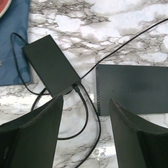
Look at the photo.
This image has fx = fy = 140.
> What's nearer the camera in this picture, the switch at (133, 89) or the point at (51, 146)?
point at (51, 146)
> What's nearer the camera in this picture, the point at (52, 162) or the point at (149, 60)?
point at (52, 162)
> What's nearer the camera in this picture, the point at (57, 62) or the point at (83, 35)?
point at (57, 62)
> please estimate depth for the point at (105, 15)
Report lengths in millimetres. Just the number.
325
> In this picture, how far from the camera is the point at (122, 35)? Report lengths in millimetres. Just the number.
319
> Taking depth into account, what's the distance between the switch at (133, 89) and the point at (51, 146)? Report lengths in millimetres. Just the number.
199
